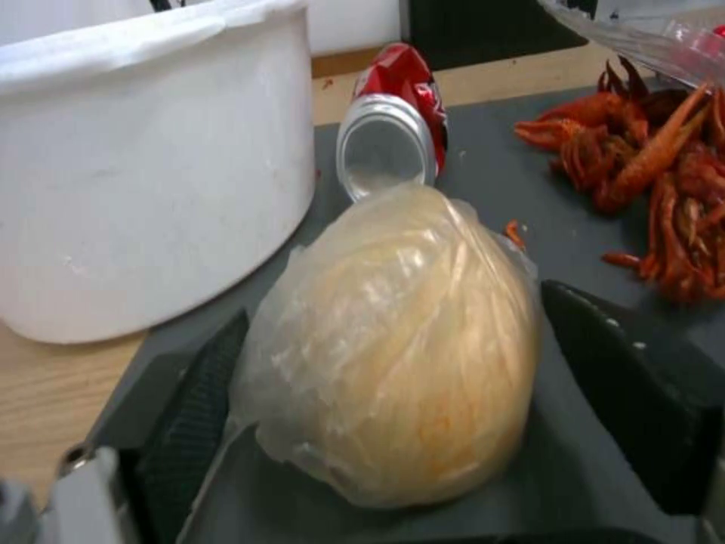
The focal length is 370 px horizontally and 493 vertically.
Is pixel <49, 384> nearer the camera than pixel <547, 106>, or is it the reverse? pixel <49, 384>
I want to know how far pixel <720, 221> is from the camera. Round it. 6 in
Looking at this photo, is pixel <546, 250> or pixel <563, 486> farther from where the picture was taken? pixel <546, 250>
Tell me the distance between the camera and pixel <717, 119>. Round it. 6 in
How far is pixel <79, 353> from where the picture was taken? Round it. 7 in
